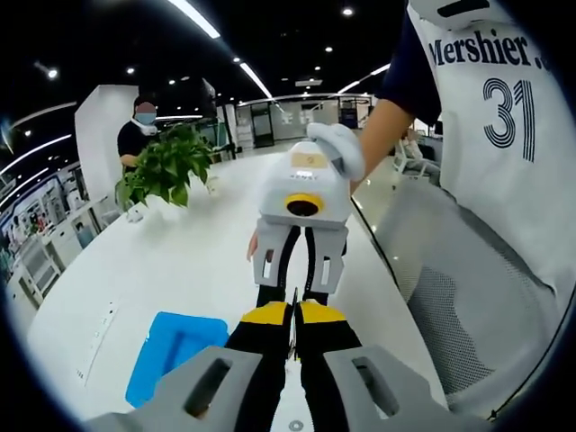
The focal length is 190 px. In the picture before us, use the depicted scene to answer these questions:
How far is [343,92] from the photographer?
16.438 feet

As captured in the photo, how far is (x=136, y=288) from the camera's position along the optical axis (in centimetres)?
31.1

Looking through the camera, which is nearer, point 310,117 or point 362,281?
point 362,281

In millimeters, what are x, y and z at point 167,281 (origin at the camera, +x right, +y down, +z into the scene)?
(-273, 142, 339)

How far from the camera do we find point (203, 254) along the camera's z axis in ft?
1.391

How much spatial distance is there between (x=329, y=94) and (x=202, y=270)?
6.343 metres

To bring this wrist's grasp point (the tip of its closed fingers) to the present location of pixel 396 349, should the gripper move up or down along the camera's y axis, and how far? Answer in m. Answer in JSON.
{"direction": "down", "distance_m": 0.119}

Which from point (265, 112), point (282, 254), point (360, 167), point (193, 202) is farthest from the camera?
point (265, 112)

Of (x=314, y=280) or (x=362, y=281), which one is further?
(x=362, y=281)

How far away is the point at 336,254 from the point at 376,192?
2.789 meters

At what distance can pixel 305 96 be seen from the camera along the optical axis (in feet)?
16.947

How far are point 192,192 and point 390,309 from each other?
101.1 cm

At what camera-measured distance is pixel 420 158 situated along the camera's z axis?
188.5cm

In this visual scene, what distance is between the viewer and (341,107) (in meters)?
5.166

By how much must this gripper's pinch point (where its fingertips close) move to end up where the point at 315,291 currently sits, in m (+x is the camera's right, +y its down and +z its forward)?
(0.018, 0.006, 0.040)

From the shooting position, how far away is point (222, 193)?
2.723 ft

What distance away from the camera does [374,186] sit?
2.828m

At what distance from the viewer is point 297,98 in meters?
5.209

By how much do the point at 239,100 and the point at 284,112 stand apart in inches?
61.05

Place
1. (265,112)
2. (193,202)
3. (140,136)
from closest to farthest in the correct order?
(193,202), (140,136), (265,112)

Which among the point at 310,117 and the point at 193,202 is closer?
the point at 193,202

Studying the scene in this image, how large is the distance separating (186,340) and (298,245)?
30.2 cm

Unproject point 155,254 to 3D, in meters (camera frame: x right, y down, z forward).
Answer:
(-0.387, 0.106, 0.433)

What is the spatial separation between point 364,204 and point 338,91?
4.720 m

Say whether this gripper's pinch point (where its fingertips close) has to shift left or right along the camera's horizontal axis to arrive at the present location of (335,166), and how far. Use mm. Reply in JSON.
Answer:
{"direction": "right", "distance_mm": 31}

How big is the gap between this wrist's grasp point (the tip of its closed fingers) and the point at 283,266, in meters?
0.056

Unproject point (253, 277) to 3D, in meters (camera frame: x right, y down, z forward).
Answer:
(-0.072, 0.116, 0.346)
